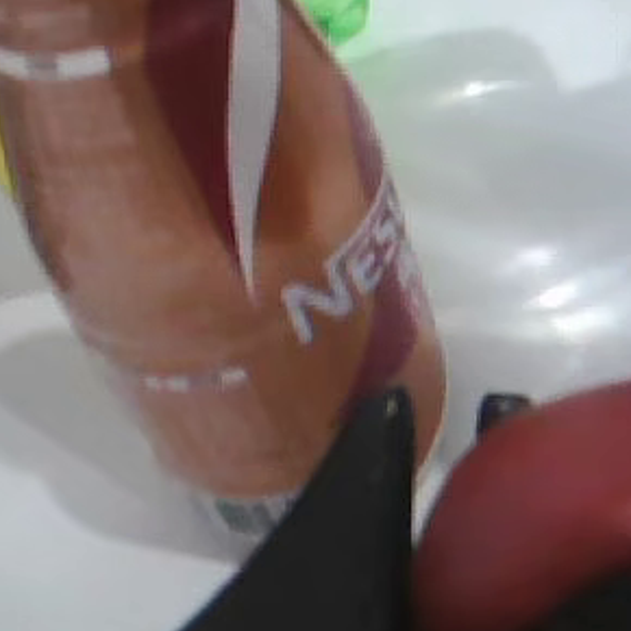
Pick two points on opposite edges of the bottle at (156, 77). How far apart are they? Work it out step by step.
Real span ≈ 4.5 cm
Opposite edges: (2, 135), (306, 21)
Span in pixels = √((306 - 2)² + (135 - 21)²) = 325 px
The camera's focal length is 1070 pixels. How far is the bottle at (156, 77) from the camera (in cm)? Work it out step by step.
Depth = focal length × real span / span in pixels = 1070 × 4.5 / 325 = 14.8 cm
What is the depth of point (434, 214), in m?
0.256
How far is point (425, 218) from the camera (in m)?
0.255
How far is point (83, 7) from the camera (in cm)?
13.0
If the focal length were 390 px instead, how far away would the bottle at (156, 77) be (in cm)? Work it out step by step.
Depth = focal length × real span / span in pixels = 390 × 4.5 / 325 = 5.4 cm
